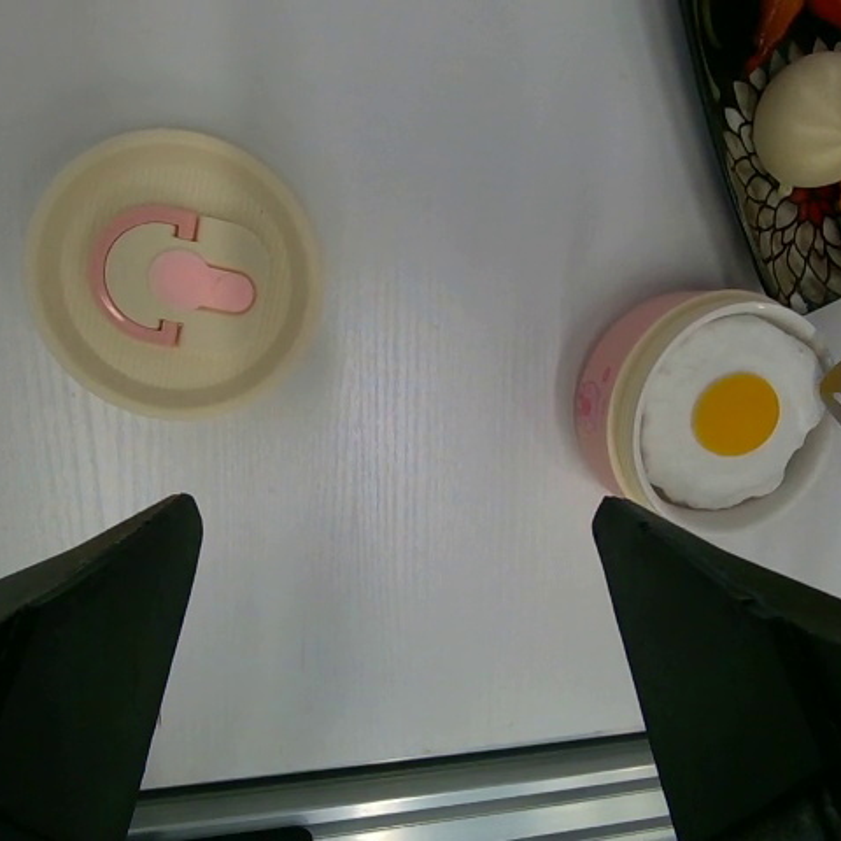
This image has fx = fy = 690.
Operator: After swapping the positions of the egg near x=729, y=402 and the lid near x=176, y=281 in an editor, which side of the lid is the egg near x=729, y=402 on, left or right?
Robot: left
Operator: Is the list [the lid, the egg near x=729, y=402] already sorted by image x from largest to smallest, with x growing rightward?
Robot: no
